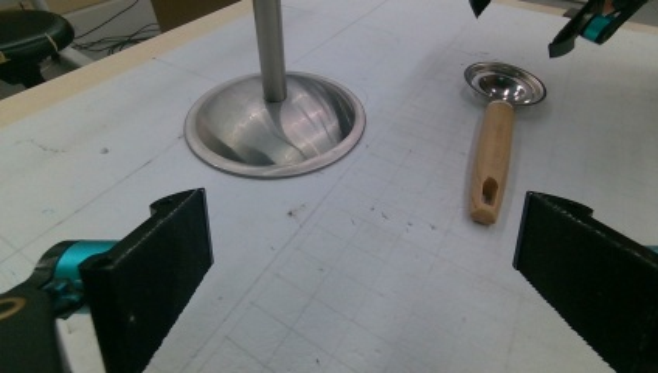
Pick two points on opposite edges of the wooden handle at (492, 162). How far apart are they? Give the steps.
Actual span ~ 2.3 cm
Opposite edges: (475, 159), (508, 165)
Apparent span = sqrt((508 - 475)**2 + (165 - 159)**2) = 34 px
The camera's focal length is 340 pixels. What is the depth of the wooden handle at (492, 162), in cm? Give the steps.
Depth = focal length * actual span / apparent span = 340 * 2.3 / 34 = 23.0 cm
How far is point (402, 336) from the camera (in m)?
0.17
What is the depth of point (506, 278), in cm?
19.0
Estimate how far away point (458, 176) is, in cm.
24.8
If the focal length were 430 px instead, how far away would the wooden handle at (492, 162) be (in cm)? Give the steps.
Depth = focal length * actual span / apparent span = 430 * 2.3 / 34 = 29.1 cm
